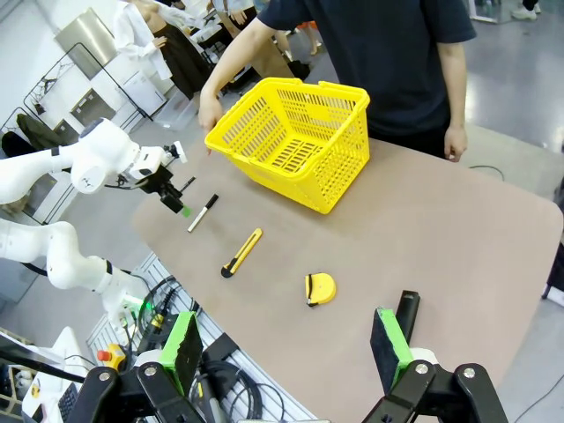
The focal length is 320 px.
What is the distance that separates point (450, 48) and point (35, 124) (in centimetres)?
397.8

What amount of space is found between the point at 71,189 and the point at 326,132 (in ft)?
12.816

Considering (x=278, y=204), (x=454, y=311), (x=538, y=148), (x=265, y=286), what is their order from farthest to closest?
1. (x=538, y=148)
2. (x=278, y=204)
3. (x=265, y=286)
4. (x=454, y=311)

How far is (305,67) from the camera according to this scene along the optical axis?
9.182ft

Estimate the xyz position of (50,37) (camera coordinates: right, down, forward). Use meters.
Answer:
(-2.724, -2.145, 2.612)

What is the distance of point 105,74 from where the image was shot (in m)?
3.268

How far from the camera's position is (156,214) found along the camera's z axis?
3.371ft

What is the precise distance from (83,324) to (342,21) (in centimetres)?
281.1

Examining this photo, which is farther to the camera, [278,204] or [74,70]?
[74,70]

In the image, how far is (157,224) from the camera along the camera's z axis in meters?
0.996

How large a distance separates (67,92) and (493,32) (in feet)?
15.298

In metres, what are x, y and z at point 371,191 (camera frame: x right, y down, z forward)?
(0.202, -0.063, 0.705)

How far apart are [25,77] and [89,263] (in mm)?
3498

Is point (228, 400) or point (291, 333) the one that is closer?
point (291, 333)

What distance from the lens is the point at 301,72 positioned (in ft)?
9.062

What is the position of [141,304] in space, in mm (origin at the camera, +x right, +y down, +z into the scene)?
(-474, 286, 988)

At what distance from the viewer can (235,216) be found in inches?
33.63

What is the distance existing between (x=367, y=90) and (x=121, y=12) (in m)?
1.891

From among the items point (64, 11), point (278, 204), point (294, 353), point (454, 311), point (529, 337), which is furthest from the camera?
point (64, 11)

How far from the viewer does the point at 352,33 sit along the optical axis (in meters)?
0.639

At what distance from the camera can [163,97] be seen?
3780 mm

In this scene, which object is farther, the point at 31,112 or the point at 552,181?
the point at 31,112

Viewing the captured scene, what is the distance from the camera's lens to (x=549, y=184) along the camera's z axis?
1.314m
